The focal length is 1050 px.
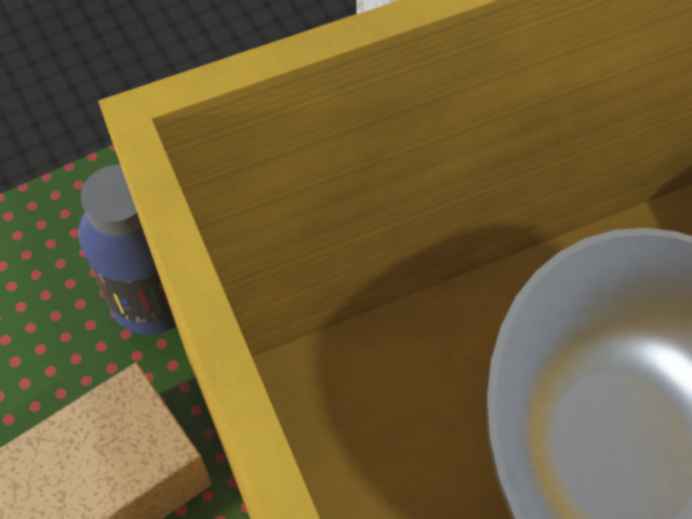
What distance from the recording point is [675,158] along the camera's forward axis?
0.55 meters

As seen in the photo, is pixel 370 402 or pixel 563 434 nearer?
pixel 563 434

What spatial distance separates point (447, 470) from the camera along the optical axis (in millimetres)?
513

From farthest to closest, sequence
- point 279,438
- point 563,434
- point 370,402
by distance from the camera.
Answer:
point 370,402, point 563,434, point 279,438

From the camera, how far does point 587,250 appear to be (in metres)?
0.42

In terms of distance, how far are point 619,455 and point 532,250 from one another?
0.16 m

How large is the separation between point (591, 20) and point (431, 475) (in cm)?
23.0

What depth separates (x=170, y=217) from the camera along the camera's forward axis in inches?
12.99

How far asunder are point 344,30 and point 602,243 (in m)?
0.14

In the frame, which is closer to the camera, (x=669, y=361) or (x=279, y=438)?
(x=279, y=438)

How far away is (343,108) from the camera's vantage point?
15.30 inches

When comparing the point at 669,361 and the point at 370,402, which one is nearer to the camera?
the point at 669,361

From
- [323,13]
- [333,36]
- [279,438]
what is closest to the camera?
[279,438]

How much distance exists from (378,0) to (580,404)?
0.744ft

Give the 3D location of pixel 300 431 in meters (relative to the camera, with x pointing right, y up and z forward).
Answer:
(-0.023, -0.086, 0.523)

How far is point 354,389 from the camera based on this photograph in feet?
1.75

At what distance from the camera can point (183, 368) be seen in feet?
1.78

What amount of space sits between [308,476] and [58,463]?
0.390 feet

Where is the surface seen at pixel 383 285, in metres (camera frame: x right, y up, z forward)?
(0.019, -0.013, 0.535)

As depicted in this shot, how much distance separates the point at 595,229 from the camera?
0.58 meters

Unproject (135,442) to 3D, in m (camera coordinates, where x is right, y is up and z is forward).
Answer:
(-0.095, -0.083, 0.475)

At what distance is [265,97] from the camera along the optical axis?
364 mm

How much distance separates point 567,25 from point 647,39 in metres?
0.05
